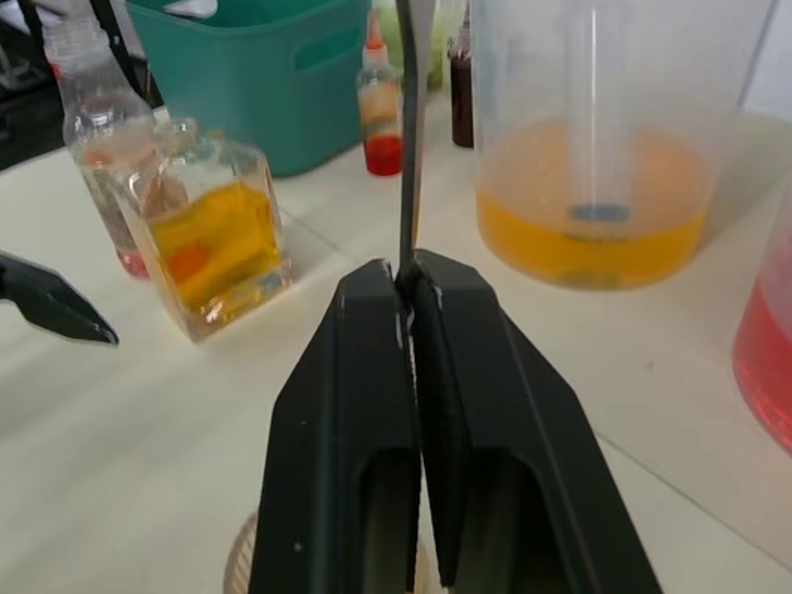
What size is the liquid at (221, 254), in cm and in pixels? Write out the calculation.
Actual span ~ 8.0 cm
Edge pixels: (168, 280), (276, 229)
Span in the image = sqrt((276 - 168)**2 + (280 - 229)**2) = 119 px
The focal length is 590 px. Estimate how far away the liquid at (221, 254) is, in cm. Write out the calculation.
Distance from the camera = focal length * actual span / span in the image = 590 * 8.0 / 119 = 39.7 cm
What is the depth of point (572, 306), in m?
0.396
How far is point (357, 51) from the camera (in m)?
0.542
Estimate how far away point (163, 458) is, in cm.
33.7
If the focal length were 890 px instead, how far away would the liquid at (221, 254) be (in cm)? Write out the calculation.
Distance from the camera = focal length * actual span / span in the image = 890 * 8.0 / 119 = 59.8 cm
